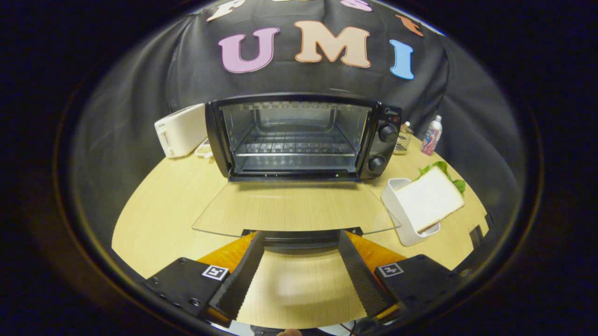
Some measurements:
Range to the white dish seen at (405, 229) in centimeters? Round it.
The white dish seen at (405, 229) sits about 19 cm away.
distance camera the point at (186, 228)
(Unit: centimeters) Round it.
Estimated at 21 cm.
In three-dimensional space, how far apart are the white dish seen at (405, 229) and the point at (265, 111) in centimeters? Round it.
approx 46 cm
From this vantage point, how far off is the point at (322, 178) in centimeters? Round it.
Looks like 31 cm.
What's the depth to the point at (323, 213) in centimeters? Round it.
I'd say 26 cm.
